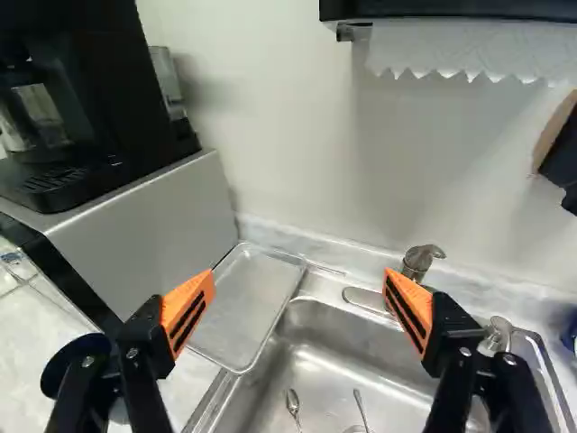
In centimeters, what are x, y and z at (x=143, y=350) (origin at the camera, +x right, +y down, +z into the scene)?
(-7.6, 6.1, 10.4)

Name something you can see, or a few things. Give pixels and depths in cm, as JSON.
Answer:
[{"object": "paper towel holder", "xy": [451, 12], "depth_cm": 16.5}, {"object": "shallow metal tray", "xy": [250, 303], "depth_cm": 54.2}, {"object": "black coffee maker", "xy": [73, 107], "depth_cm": 31.1}, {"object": "cup", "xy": [57, 364], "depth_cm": 28.9}]

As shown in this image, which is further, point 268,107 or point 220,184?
point 220,184

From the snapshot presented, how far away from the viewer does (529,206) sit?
15.56 inches

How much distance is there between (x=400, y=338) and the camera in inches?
19.75

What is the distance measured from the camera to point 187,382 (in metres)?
0.409

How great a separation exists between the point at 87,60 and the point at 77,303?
346mm

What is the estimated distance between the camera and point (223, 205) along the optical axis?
1.890ft

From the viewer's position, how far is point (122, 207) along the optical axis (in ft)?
1.116

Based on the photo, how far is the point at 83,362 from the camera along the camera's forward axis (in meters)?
0.098

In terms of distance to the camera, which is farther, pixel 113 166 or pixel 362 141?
pixel 362 141

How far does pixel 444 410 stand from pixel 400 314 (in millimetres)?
72

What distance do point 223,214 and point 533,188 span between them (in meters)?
0.664

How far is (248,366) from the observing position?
1.338 feet

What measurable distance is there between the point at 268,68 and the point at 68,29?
0.303m

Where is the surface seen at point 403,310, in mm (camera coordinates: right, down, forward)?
(72, 58, 146)

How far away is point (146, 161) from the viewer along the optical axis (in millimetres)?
388

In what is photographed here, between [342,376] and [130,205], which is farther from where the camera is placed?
[342,376]
